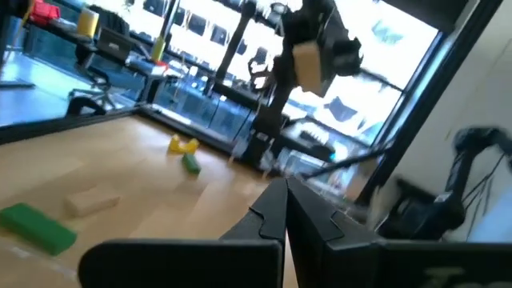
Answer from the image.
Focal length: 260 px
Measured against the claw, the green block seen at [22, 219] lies left.
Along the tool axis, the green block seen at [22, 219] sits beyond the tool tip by 5.2 in.
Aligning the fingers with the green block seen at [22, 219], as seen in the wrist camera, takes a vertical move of 4.4 in down.
